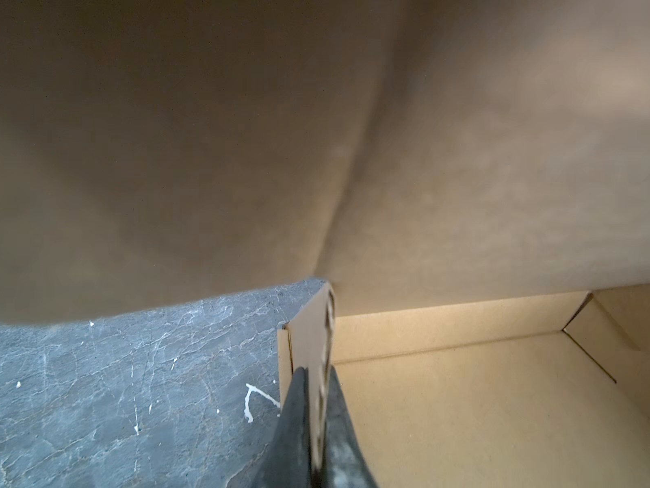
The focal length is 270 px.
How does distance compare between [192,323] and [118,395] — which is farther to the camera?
[192,323]

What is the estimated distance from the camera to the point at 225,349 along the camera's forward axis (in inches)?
9.30

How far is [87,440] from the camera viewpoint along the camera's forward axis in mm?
182

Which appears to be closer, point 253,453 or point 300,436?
point 300,436

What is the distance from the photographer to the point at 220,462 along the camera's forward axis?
18.4cm

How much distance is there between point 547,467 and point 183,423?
270 millimetres

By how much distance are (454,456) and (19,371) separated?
13.21 inches

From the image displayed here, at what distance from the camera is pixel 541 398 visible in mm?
250

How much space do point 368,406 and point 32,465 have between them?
0.223 metres

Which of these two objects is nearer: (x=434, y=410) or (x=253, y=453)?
(x=253, y=453)

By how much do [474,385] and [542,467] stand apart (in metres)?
0.061

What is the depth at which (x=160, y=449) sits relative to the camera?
0.184 metres

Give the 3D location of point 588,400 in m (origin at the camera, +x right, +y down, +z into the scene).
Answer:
(0.228, 0.127, 0.251)

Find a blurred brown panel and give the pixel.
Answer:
(178,147)

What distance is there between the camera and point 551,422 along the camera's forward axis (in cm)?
23.8

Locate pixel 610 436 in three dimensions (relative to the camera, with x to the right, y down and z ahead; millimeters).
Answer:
(229, 144, 234)

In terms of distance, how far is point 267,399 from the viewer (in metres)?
0.213

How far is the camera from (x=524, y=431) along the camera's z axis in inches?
9.12
